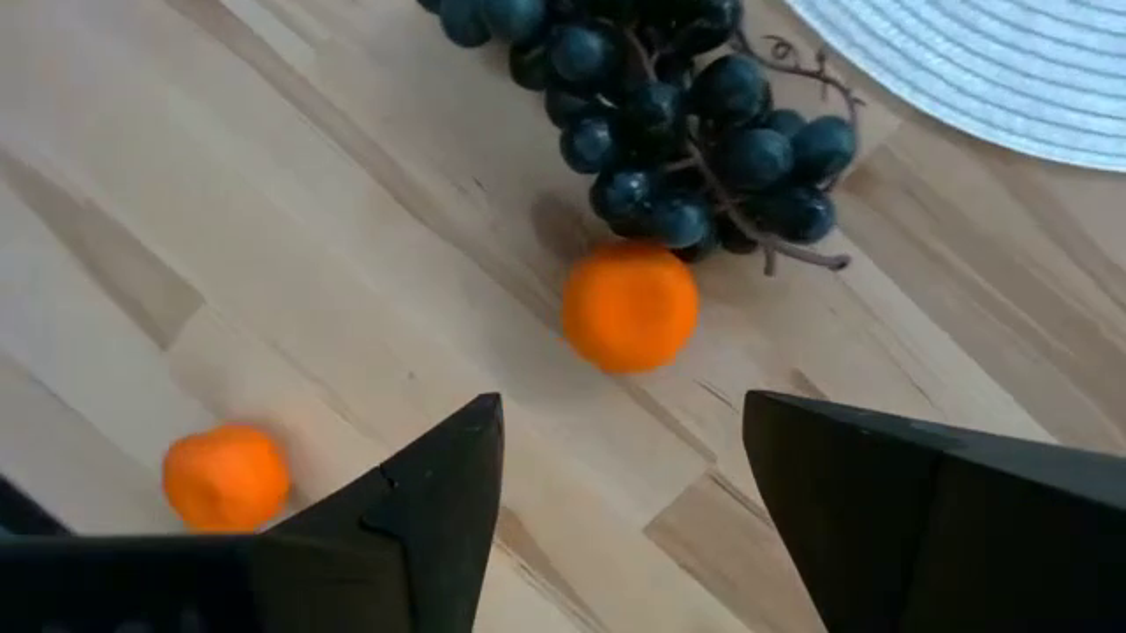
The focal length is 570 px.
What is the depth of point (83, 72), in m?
0.206
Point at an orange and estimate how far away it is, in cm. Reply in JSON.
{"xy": [630, 298], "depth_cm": 17.0}
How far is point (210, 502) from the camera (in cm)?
19.0
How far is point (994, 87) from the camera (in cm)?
17.1
